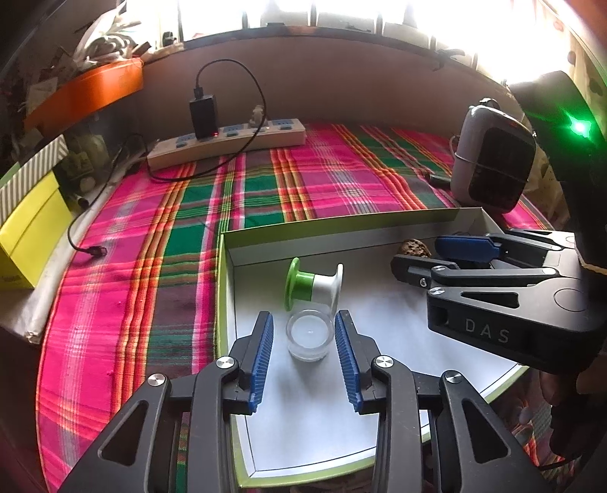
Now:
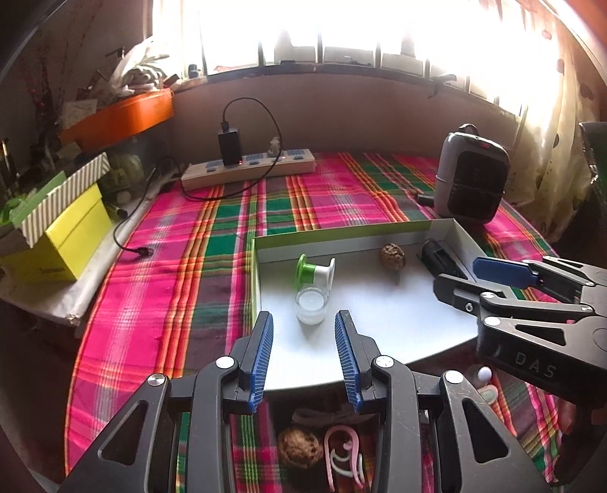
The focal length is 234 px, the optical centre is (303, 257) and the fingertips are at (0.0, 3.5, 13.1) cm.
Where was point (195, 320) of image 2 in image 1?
[152, 350]
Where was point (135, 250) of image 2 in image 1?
[87, 251]
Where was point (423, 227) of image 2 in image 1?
[447, 217]
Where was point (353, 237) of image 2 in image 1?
[359, 230]
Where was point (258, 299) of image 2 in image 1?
[232, 321]
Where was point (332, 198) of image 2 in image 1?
[328, 175]
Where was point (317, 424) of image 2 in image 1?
out of view
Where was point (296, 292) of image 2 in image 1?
[286, 312]
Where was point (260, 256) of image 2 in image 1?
[233, 256]
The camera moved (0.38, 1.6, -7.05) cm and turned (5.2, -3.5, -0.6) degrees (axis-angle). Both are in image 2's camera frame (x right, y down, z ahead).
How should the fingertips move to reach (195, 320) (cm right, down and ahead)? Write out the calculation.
In image 1: (152, 350)
Lens distortion: too large to triangulate
Estimated depth: about 19.7 cm
Right of the camera: about -10.0 cm
Down from the camera: about 5.8 cm
From the fingertips = (right, down, depth) - fingertips = (-10.0, 5.8, 19.7) - (0.0, 3.5, 13.1) = (-10.0, 2.3, 6.6) cm
Would closing now pinch that exact spot? no
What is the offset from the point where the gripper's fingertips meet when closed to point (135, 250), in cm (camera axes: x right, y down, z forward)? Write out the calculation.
In image 1: (87, 251)
Lens distortion: too large to triangulate
Estimated depth: about 25.6 cm
Right of the camera: about -22.6 cm
Down from the camera: about -0.9 cm
From the fingertips = (right, down, depth) - fingertips = (-22.6, -0.9, 25.6) - (0.0, 3.5, 13.1) = (-22.6, -4.4, 12.5) cm
Would closing now pinch that exact spot? no
